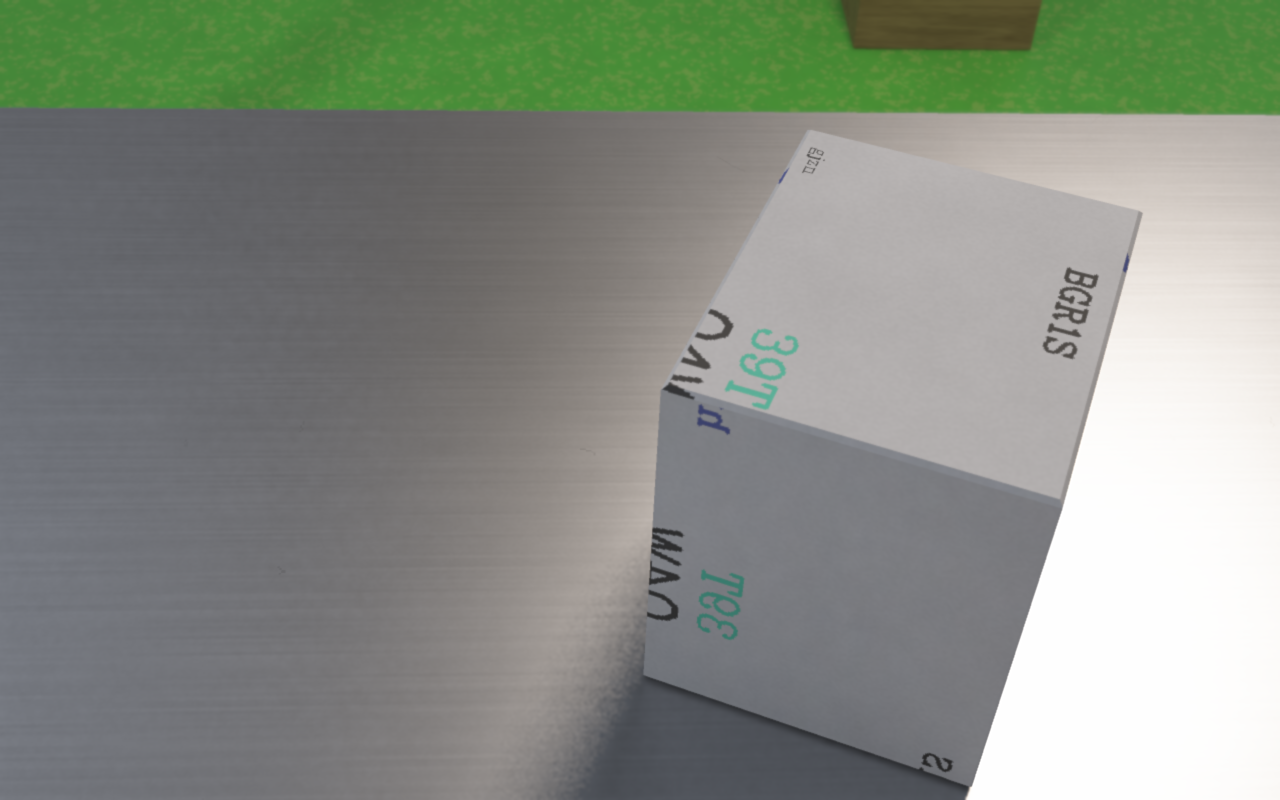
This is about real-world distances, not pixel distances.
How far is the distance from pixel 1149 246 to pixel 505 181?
15.4 cm

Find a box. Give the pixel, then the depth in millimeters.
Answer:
(879, 447), 224 millimeters

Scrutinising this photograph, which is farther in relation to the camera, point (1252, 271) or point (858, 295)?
point (1252, 271)

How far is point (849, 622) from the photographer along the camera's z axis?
24.9cm

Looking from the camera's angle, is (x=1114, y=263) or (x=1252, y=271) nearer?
(x=1114, y=263)

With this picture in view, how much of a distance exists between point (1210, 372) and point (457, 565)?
16.9cm

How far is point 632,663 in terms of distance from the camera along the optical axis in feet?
0.926

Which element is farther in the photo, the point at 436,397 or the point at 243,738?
the point at 436,397

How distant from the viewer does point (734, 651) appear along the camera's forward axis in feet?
0.870

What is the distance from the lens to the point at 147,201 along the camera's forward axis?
374 millimetres

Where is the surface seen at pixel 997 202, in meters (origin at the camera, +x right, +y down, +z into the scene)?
(0.060, -0.033, 0.266)

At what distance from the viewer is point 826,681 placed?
0.857 ft

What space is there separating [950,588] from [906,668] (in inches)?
0.86

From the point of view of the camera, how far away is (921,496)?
226mm

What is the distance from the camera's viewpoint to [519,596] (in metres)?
0.292

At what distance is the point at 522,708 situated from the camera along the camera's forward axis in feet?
0.900

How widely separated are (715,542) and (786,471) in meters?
0.022

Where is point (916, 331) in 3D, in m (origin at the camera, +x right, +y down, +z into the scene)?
(0.042, -0.010, 0.242)
